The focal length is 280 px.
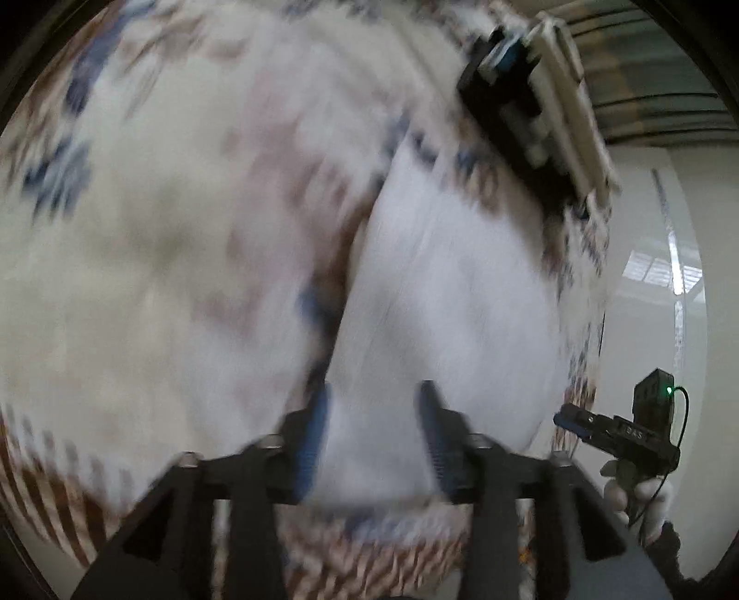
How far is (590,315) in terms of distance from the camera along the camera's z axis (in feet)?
1.827

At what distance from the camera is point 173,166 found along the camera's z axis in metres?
0.149

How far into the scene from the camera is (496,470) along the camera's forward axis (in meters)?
0.062

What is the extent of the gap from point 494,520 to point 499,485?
0.040 feet

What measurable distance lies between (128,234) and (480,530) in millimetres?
227

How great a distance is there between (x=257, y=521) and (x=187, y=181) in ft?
0.679

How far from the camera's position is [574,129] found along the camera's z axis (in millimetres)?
246

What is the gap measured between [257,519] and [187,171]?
0.213 metres

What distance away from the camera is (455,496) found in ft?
0.211

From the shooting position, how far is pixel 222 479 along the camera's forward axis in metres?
0.060

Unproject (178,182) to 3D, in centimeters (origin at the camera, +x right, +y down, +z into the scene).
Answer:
(-13.4, -9.4, 15.3)

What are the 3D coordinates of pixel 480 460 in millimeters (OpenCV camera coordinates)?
(33, 42, 68)

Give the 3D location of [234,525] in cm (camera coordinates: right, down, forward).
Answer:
(-2.9, 4.7, 4.4)

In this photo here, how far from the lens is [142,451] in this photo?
4.65 inches

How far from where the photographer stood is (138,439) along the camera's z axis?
0.386ft

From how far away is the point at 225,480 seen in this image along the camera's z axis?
2.34 inches
